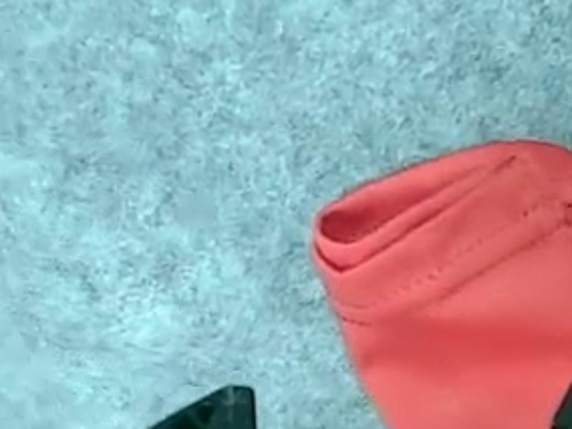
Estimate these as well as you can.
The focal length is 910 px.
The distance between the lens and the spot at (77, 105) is 20.7 cm.
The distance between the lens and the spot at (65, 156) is 21.0 cm.
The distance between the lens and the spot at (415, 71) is 20.3 cm.
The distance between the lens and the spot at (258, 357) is 22.5 cm.
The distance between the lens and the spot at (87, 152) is 21.0 cm.
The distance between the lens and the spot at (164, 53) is 20.3 cm.
